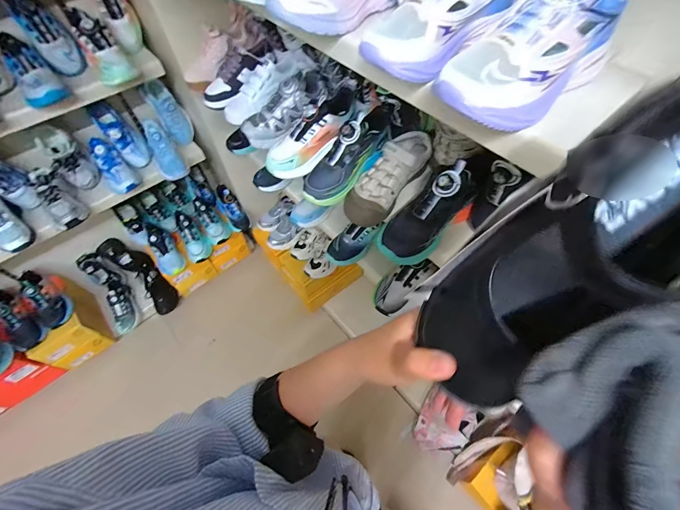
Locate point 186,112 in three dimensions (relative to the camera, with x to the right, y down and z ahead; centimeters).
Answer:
(-57.6, -53.3, 114.1)

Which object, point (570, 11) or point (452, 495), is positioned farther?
point (452, 495)

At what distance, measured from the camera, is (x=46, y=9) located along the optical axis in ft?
2.513

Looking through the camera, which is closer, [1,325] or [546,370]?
[546,370]

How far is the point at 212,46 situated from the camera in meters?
0.843

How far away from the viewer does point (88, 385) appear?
1.418 meters

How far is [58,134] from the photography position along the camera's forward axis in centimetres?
93.8

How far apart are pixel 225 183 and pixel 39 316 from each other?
875 mm

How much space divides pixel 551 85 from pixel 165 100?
1179mm

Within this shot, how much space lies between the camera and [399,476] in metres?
1.165

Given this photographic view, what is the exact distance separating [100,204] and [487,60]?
1.229m

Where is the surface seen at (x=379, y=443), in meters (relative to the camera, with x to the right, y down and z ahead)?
(0.157, 0.748, 1.208)

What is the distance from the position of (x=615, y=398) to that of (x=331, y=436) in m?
1.315

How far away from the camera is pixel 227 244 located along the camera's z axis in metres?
1.450

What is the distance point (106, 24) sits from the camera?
828mm

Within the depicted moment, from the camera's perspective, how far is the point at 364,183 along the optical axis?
1.958 ft

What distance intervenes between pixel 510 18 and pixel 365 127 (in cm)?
31.3

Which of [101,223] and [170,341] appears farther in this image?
[170,341]

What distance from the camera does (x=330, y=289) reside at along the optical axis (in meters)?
1.386

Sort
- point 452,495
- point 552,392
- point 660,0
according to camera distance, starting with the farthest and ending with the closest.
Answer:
point 452,495 > point 660,0 > point 552,392

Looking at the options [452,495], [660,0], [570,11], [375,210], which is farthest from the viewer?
[452,495]

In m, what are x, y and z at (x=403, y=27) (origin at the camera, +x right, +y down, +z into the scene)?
(0.070, -0.253, 0.340)

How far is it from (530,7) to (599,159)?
24.0 centimetres
